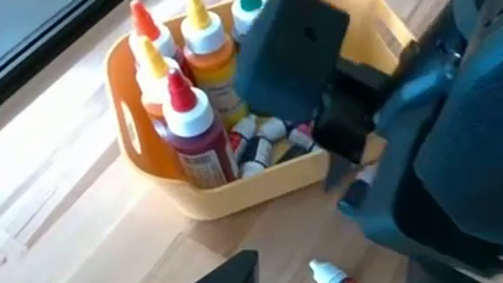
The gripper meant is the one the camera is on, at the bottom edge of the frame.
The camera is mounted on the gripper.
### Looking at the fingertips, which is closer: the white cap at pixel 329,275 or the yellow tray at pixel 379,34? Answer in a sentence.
Of the white cap at pixel 329,275 and the yellow tray, the one the claw is nearest to is the white cap.

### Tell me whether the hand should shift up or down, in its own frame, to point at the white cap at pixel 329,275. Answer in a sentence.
In the gripper frame, pointing straight at the white cap at pixel 329,275 requires the gripper to move down.

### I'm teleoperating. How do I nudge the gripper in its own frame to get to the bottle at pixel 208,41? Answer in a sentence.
Along the gripper's own axes, the bottle at pixel 208,41 is offset from the fingertips by 73 millimeters left, 50 millimeters up and 224 millimeters forward.

